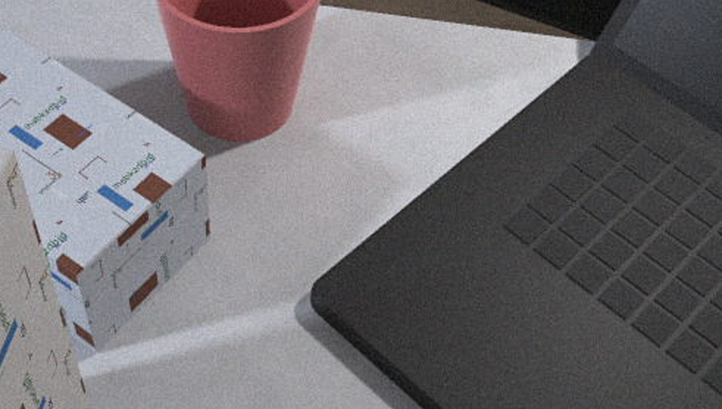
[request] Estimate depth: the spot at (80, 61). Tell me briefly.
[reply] Looks like 56.1 centimetres.
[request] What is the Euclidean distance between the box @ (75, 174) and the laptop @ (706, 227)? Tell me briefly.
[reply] 30.7 centimetres or so.
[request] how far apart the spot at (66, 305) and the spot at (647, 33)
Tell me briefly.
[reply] Roughly 34.0 centimetres.
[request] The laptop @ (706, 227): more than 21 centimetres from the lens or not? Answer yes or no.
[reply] Yes
